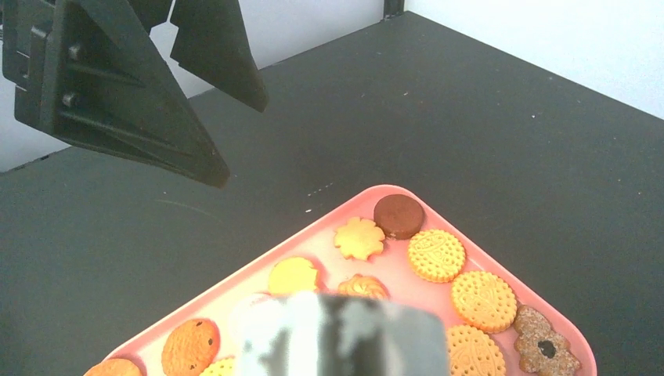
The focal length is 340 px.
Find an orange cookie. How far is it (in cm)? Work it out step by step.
Pixel: (189, 350)
Edge pixels: (164, 347), (218, 347)
Size in pixels = 218 - 164 = 54 px
Actual size ~ 4.2 cm
Distance = focal length * actual size / size in pixels = 340 * 4.2 / 54 = 26.4 cm
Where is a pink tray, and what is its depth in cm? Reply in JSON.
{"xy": [310, 244], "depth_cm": 30.9}
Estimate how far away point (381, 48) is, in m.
0.543
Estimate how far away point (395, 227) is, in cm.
29.5
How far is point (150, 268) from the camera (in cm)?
30.7
